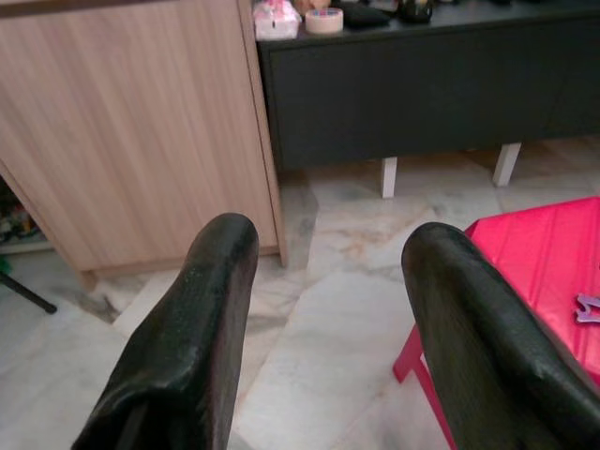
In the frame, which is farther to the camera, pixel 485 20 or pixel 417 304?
pixel 485 20

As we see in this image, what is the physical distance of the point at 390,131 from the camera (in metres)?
1.043

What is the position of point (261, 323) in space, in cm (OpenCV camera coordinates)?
(-10.7, 25.1, 96.4)

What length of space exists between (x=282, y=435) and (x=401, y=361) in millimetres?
287

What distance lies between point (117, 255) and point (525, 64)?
45.88 inches

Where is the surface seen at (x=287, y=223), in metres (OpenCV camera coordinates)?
(-0.052, -0.005, 1.250)

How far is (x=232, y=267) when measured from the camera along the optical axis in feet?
0.259

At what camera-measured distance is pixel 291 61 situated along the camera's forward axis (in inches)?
35.16

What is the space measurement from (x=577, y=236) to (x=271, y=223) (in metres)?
0.658

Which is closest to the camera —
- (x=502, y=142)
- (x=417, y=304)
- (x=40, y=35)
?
(x=417, y=304)

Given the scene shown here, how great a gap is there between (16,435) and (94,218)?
1.594 feet

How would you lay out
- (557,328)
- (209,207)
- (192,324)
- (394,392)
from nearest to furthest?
(192,324), (557,328), (394,392), (209,207)

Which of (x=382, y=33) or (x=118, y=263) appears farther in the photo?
(x=118, y=263)

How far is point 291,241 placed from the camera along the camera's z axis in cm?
118.4

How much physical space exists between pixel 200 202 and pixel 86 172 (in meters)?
0.253

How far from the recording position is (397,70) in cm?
93.6

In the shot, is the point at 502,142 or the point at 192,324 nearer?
the point at 192,324

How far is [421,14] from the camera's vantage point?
0.908 metres

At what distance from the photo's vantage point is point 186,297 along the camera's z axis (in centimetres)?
6.6

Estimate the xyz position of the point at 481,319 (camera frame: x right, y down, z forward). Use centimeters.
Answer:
(3.1, 1.6, 6.6)

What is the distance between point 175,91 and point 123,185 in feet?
0.874

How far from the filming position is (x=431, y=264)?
8.9 centimetres

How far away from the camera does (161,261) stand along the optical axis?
103.7cm
